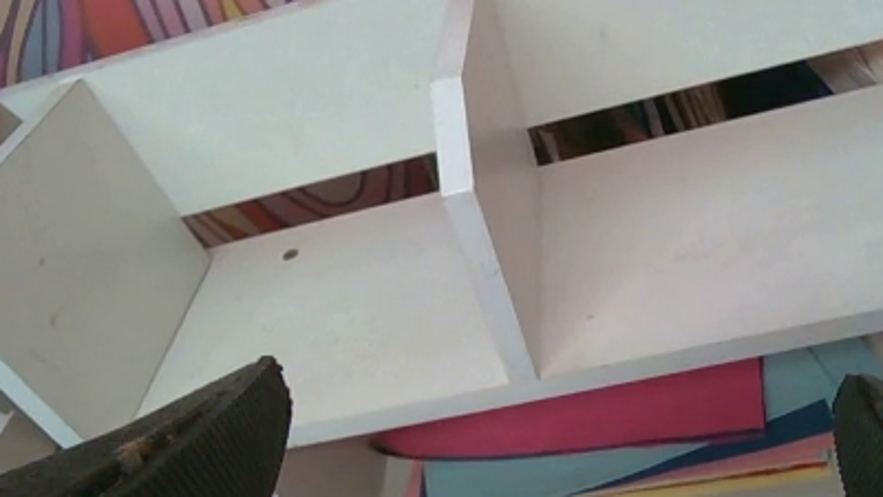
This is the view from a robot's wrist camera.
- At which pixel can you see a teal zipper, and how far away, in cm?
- I'd need a view that shows the teal zipper, and this one doesn't.
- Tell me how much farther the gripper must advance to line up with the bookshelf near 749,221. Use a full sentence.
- In the pointing direction, the distance still to close between the jaws and the bookshelf near 749,221 is 17.2 cm.
